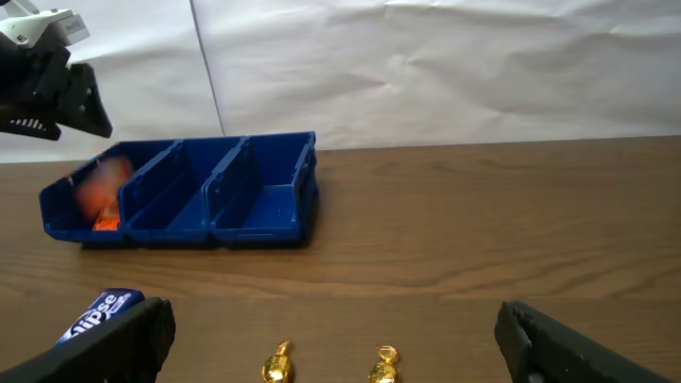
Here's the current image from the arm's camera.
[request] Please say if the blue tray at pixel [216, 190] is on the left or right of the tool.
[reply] Left
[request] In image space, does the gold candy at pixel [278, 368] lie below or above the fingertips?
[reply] Below
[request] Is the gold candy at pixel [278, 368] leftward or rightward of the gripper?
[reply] Left
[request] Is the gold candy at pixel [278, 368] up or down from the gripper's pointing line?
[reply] Down
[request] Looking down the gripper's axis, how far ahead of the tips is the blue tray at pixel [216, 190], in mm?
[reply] 262 mm
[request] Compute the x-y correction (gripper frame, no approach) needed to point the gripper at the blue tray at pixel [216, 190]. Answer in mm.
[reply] 139 mm to the left, 103 mm down
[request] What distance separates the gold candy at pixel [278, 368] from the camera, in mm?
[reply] 253 mm
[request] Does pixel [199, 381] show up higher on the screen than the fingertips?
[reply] No
